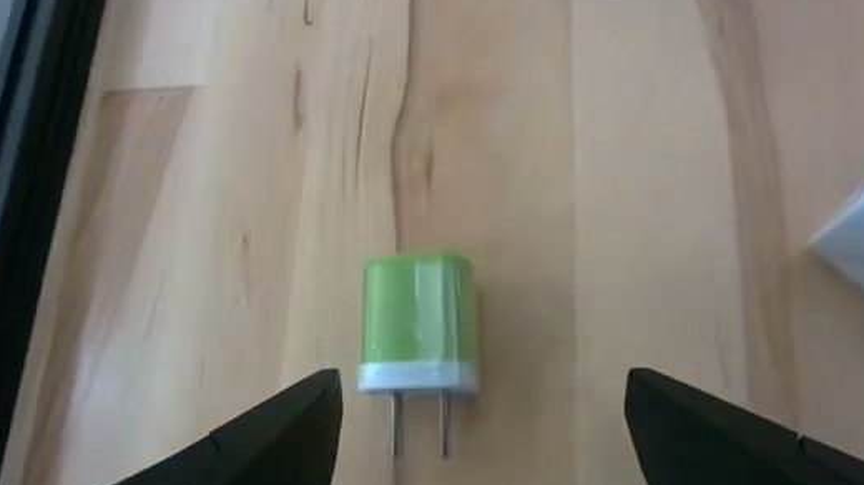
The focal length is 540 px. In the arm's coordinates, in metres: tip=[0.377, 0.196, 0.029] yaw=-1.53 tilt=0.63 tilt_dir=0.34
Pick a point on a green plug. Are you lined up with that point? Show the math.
Green plug: at (421, 331)
Spot straight below the gripper: (509, 399)
Offset right in the image: about -0.018 m
Offset up in the image: about 0.015 m
Image right, in the arm's axes = (cos(yaw), sin(yaw)) = (cos(-1.53), sin(-1.53)) = (0.041, -0.999)
Image up, in the arm's axes = (-sin(yaw), cos(yaw)) = (0.999, 0.041)
Move = offset right * image right + offset up * image up = -0.018 * (0.041, -0.999) + 0.015 * (0.999, 0.041) = (0.014, 0.019) m
Target = tip + move = (0.377, 0.196) + (0.014, 0.019) = (0.391, 0.215) m
Distance to move = sqrt(0.014^2 + 0.019^2) = 0.024 m
Lined up (within 0.02 m)? 0.024 >= 0.02, so no
